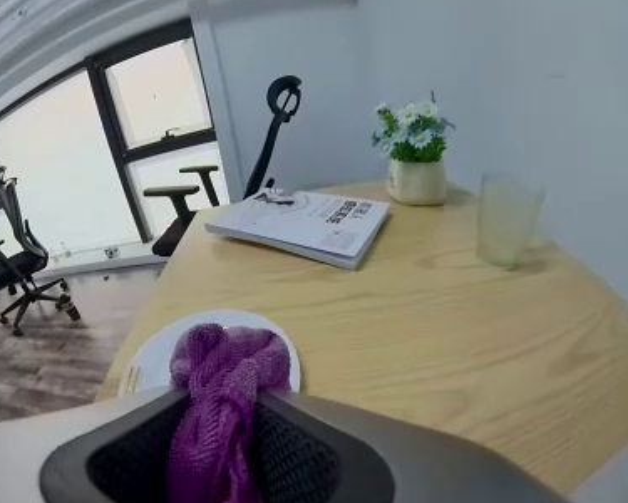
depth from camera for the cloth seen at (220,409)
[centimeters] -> approximately 7.7cm
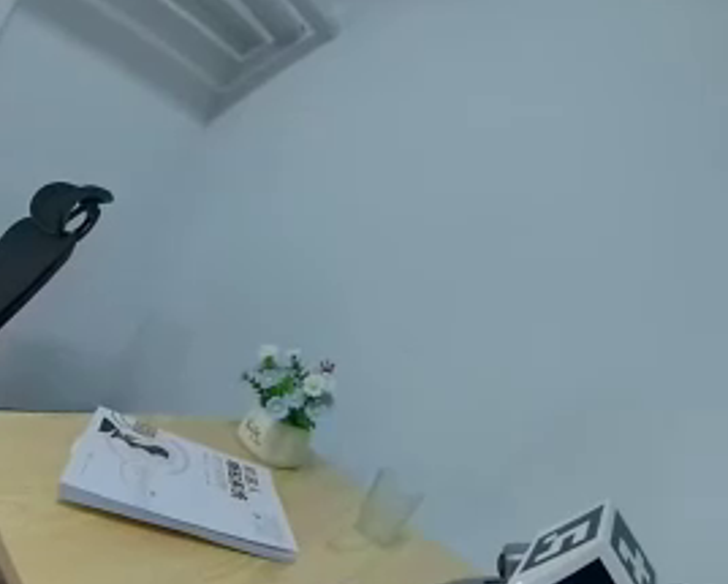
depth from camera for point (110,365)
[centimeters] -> approximately 168.7cm
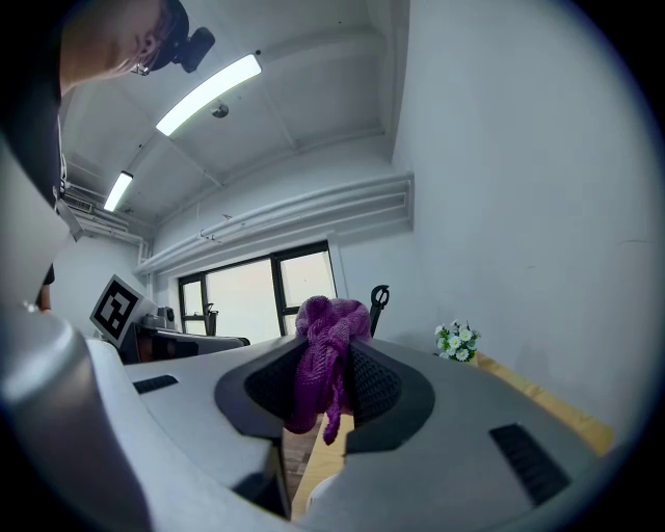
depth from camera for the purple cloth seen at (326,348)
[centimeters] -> approximately 8.6cm
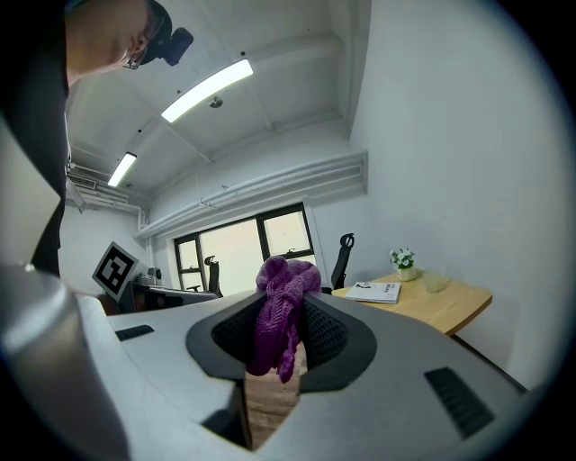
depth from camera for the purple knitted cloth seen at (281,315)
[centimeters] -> approximately 8.1cm
